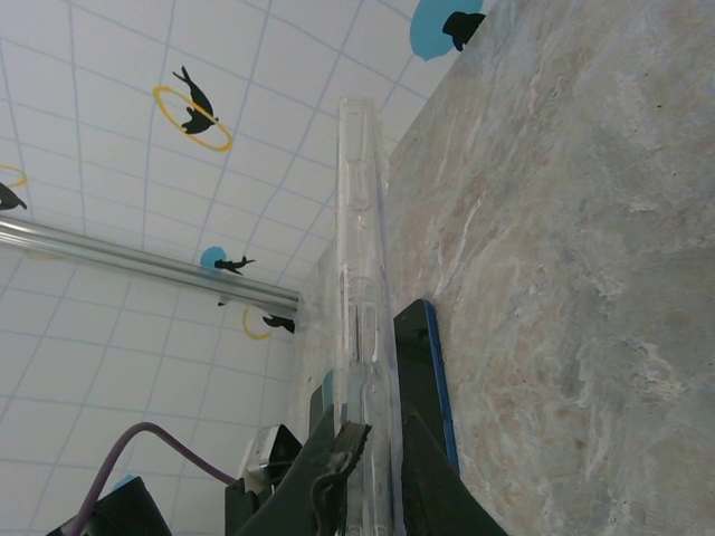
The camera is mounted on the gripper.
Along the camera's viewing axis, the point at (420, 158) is 46.2 centimeters out.
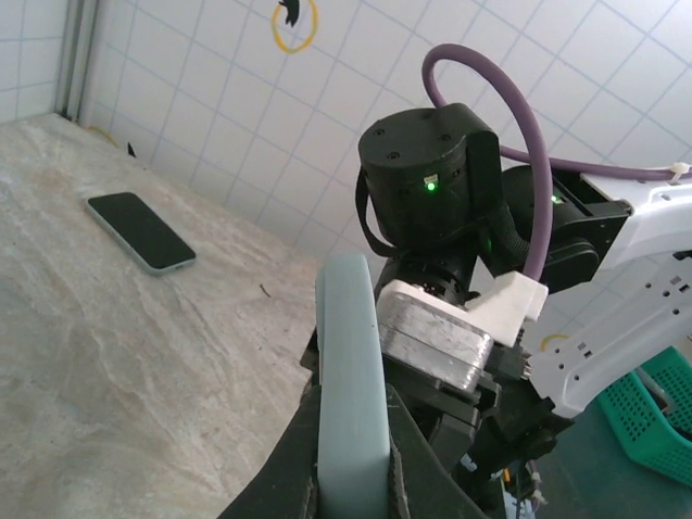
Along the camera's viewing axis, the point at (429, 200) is 22.1 centimeters out.
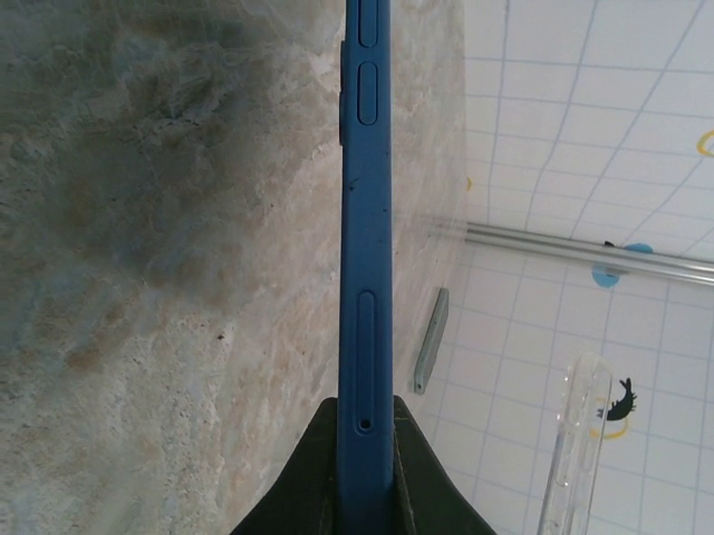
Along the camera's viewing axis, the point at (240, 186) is 13.5 centimeters out.
